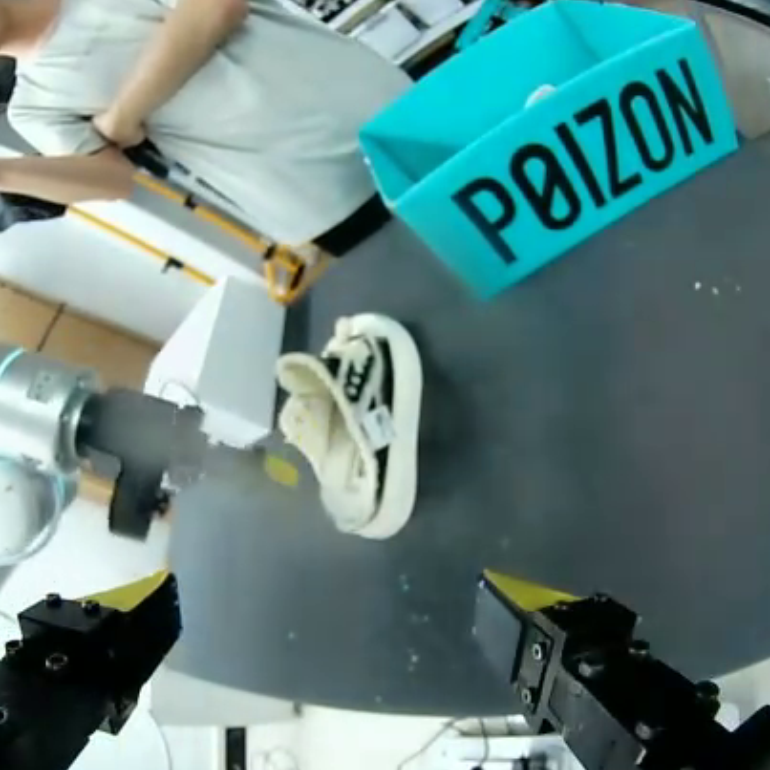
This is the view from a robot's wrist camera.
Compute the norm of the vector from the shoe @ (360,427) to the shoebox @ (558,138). 12.7 inches
